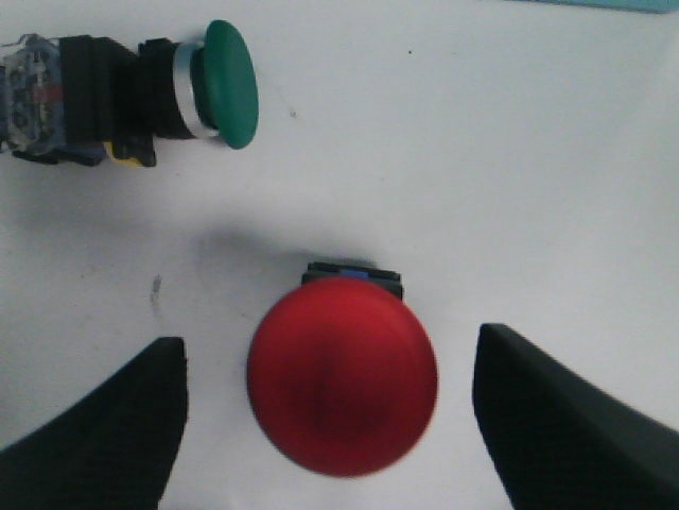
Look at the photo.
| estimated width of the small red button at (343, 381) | 4.1 cm |
